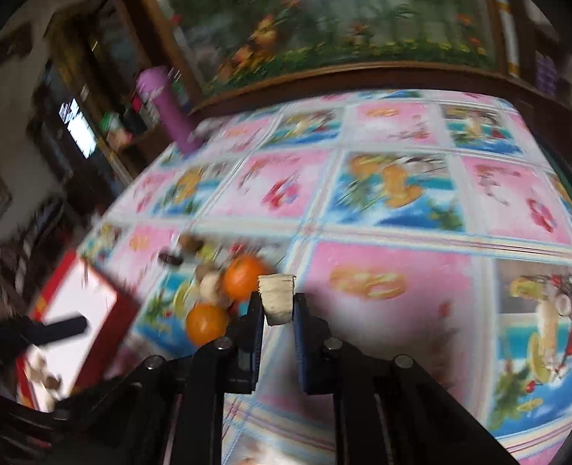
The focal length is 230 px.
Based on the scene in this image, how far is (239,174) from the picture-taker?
307mm

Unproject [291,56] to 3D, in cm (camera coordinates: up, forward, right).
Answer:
(92.4, 96.1, 3.8)

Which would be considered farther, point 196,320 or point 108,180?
point 108,180

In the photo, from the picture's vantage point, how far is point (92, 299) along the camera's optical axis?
219mm

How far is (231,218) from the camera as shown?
0.796 feet

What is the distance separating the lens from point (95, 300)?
0.217 meters

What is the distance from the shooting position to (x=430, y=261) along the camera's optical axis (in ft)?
0.464

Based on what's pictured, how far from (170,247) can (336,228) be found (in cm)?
18.4

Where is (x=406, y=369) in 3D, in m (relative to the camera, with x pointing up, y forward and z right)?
(-0.046, 0.061, 0.041)

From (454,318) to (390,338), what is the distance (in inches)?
1.77

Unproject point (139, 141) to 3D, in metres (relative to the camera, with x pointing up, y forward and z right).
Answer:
(0.681, 1.377, -1.074)

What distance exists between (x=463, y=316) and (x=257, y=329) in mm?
126

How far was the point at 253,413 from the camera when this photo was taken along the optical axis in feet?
0.352

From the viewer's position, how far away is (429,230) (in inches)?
6.25

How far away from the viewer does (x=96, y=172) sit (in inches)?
102.91

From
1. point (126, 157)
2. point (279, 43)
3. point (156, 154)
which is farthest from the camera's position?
point (126, 157)

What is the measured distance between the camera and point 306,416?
100 millimetres

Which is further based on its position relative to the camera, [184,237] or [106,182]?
[106,182]

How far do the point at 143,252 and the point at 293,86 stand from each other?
1080 mm

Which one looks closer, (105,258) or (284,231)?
(284,231)

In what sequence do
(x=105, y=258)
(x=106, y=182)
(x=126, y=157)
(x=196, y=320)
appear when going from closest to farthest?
1. (x=196, y=320)
2. (x=105, y=258)
3. (x=126, y=157)
4. (x=106, y=182)

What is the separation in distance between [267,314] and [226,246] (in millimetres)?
114

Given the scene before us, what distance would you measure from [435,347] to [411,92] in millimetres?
414
